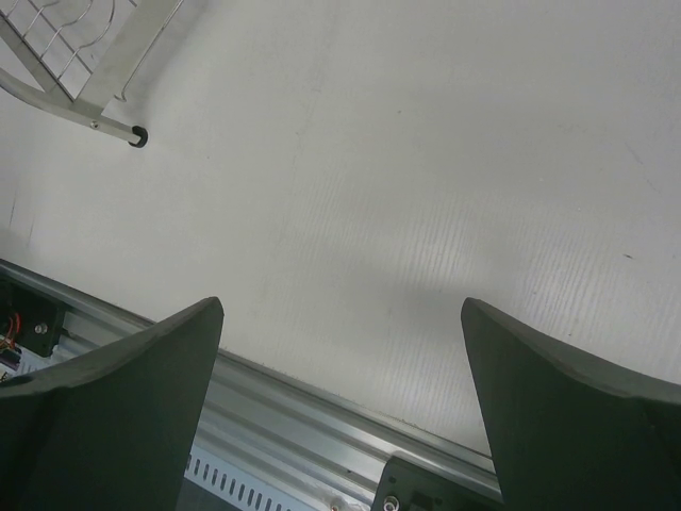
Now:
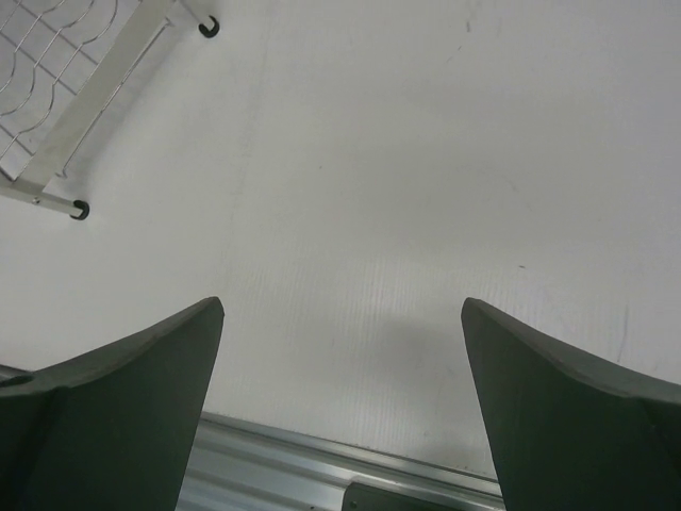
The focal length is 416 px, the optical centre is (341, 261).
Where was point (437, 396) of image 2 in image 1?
hidden
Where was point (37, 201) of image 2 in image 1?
[95, 125]
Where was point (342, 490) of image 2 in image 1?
[382, 462]
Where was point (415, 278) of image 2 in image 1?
[493, 251]
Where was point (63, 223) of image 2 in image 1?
[121, 150]
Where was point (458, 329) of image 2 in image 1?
[535, 316]
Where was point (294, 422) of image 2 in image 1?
[339, 385]
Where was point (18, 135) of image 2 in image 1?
[79, 50]
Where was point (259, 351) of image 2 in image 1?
[310, 308]
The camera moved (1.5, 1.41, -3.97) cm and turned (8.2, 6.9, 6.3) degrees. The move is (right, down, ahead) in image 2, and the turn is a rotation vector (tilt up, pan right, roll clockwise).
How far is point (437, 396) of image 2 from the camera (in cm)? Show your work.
In image 1: hidden, so can't triangulate
Estimated depth ≈ 36.7 cm
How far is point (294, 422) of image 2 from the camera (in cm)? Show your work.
In image 1: (339, 385)
Lens distortion: small
Corrected for the turn = (339, 385) rotated by (-8.2, -6.9, -6.3) degrees = (305, 456)
Parallax in y = 456 - 422 = 34 px
Pixels from centre = 456 - 261 = 195 px
Depth = (focal length * move down - pixels from centre * move ahead) / parallax = (416 * 1.41 - 195 * (-3.97)) / 34 = (586.56 - (-774.15)) / 34 = 1360.71 / 34 = 40.0 cm
